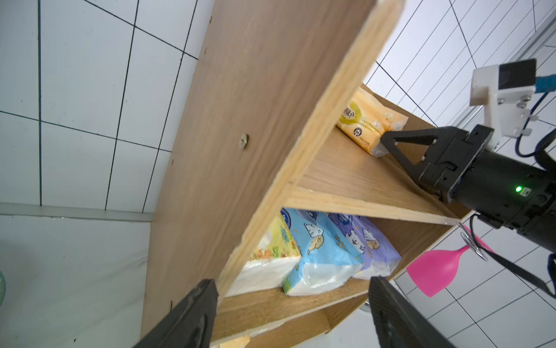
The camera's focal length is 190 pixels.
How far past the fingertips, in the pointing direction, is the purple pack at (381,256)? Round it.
around 14 centimetres

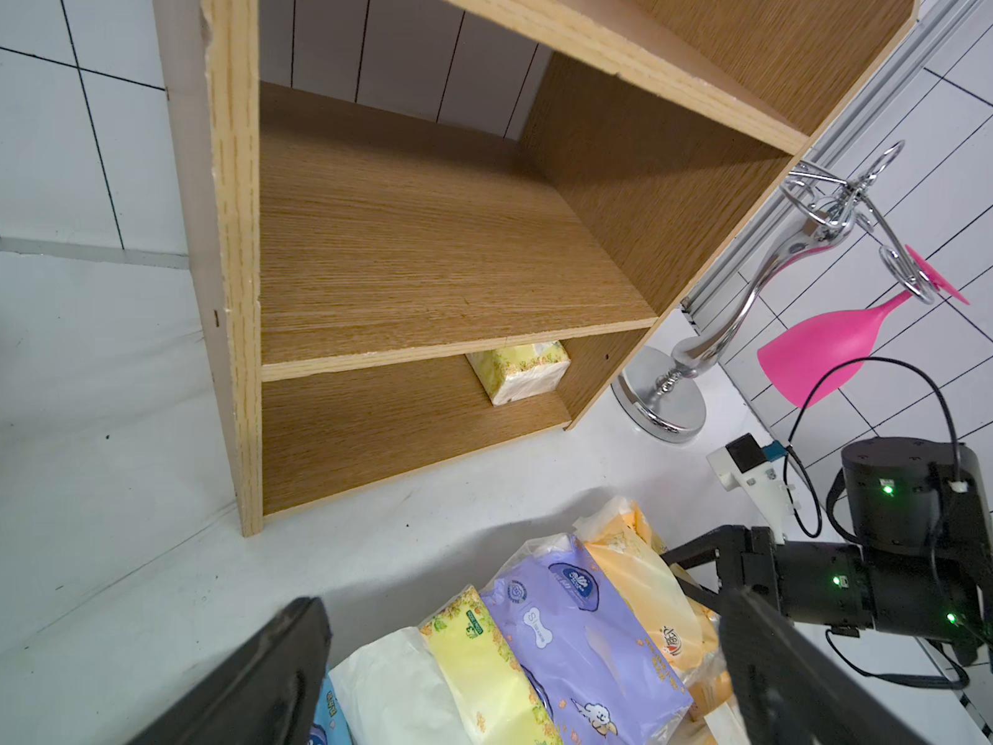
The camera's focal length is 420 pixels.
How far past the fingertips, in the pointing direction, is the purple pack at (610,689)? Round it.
around 9 centimetres

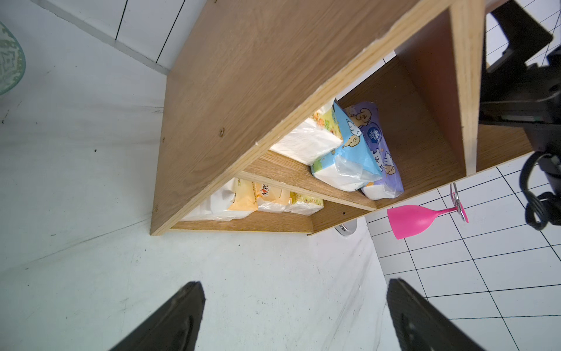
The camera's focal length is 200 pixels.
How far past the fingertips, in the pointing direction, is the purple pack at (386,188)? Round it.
around 19 centimetres

